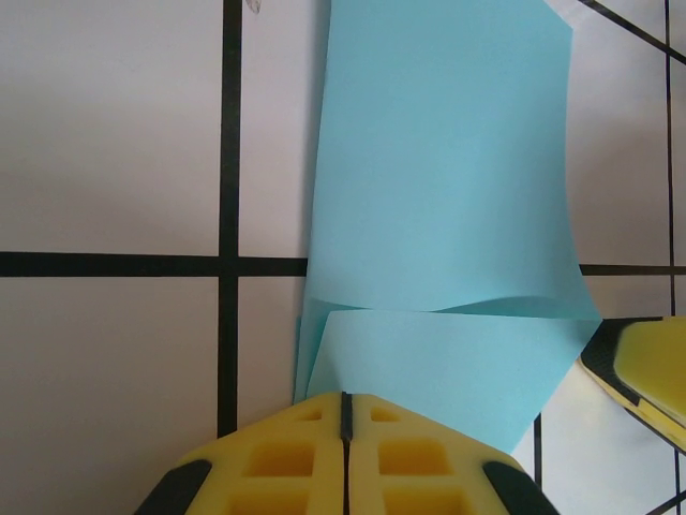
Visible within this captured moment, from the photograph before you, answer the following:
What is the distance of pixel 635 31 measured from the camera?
176 millimetres

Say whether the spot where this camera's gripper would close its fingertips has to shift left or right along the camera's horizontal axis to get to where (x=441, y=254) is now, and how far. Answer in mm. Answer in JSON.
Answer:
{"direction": "right", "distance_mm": 26}

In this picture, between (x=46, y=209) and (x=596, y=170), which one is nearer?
(x=46, y=209)

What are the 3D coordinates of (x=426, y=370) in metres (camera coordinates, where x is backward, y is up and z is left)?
(-0.109, -0.029, -0.022)

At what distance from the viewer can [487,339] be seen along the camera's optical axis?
0.122 meters

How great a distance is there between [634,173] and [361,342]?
14.7cm

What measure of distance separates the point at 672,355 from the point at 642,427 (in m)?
0.094

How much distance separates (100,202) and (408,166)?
0.071 metres

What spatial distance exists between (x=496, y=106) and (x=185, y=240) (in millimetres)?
100

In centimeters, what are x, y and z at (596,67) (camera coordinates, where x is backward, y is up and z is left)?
(-15.9, 7.3, -9.7)

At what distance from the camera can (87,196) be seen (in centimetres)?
7.2

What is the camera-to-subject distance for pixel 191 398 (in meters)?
0.080

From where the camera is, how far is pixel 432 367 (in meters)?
0.111

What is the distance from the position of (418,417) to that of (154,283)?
55mm

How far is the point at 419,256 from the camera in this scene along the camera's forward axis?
11.0 cm

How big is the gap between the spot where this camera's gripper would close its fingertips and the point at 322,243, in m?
0.038

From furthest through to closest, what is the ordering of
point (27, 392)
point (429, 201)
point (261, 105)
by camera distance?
1. point (429, 201)
2. point (261, 105)
3. point (27, 392)

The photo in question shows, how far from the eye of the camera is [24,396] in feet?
0.220

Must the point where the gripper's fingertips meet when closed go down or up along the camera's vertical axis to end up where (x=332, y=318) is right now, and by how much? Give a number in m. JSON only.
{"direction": "up", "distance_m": 0.021}

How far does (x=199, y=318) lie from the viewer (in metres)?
0.082

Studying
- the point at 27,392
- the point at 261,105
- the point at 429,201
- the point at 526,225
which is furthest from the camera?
the point at 526,225

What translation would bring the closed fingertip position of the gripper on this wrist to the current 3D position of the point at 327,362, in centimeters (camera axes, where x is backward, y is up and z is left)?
(-0.1, 1.1, 0.4)

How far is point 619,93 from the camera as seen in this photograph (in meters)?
0.168

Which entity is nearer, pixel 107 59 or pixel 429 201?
pixel 107 59

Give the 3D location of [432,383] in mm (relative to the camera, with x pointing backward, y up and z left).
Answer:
(-110, -32, -24)

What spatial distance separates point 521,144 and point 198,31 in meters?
0.100
